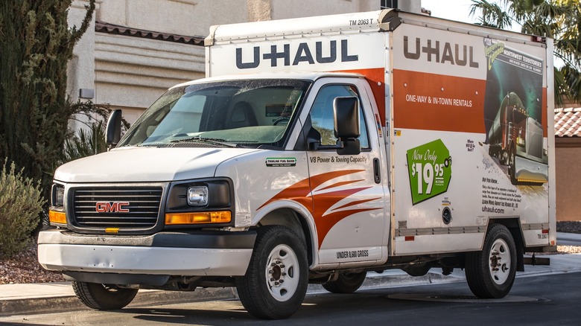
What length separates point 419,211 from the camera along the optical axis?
1131 centimetres

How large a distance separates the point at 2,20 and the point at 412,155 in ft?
22.2

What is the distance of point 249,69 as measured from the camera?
460 inches

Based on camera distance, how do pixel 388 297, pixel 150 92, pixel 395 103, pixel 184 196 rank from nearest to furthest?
pixel 184 196, pixel 395 103, pixel 388 297, pixel 150 92

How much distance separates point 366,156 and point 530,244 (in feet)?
11.7

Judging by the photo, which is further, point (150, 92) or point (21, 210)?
point (150, 92)

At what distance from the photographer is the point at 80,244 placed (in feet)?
31.2

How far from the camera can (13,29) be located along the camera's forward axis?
1500 centimetres

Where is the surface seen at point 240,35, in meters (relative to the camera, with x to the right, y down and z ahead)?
(-0.55, -1.41, 11.78)

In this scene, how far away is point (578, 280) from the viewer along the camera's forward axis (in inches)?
623

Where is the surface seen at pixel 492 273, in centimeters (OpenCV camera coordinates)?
(241, 132, 1270)

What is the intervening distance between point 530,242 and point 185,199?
562cm

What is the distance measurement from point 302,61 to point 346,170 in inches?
59.9

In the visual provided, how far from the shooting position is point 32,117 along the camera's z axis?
15125 mm

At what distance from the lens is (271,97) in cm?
1043

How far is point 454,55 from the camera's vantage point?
12.1m

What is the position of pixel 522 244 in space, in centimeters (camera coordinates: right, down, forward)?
(287, 101, 1319)

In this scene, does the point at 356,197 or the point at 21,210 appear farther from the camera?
the point at 21,210

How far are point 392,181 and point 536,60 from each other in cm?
361

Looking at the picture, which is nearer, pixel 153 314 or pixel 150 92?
pixel 153 314

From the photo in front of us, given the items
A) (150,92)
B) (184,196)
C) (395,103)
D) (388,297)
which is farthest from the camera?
(150,92)

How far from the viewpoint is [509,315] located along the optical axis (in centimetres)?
1073

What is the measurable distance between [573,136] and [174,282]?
2421 centimetres
